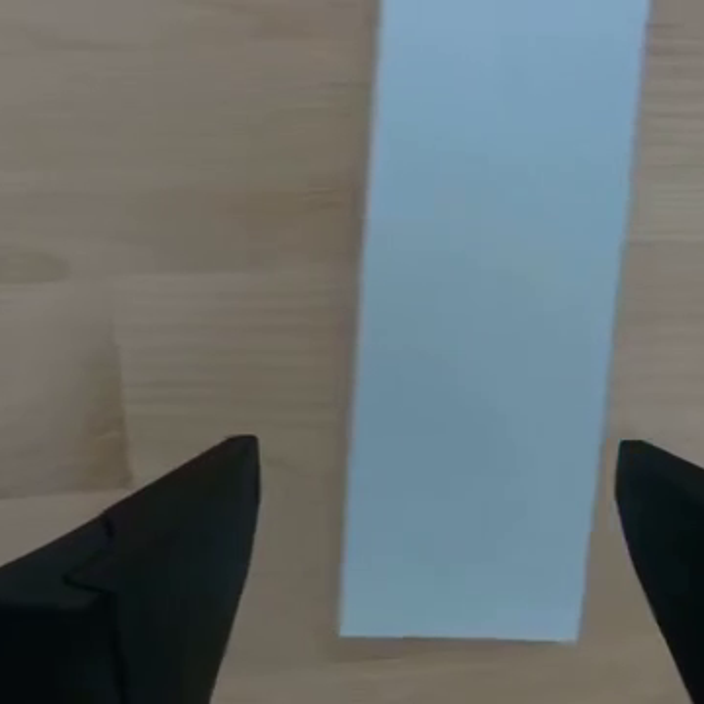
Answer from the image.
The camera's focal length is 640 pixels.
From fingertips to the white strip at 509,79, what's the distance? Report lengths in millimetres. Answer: Roughly 72 millimetres.
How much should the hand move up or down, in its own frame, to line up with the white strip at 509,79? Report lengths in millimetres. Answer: Up by 62 millimetres.
